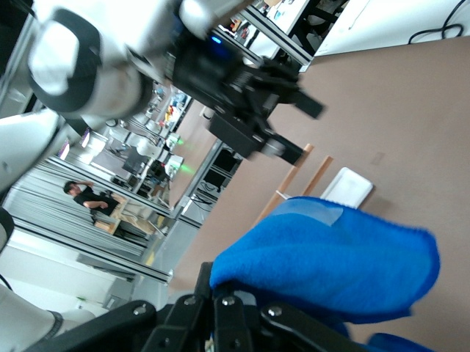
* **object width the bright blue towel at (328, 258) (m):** 0.058
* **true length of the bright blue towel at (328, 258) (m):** 0.092
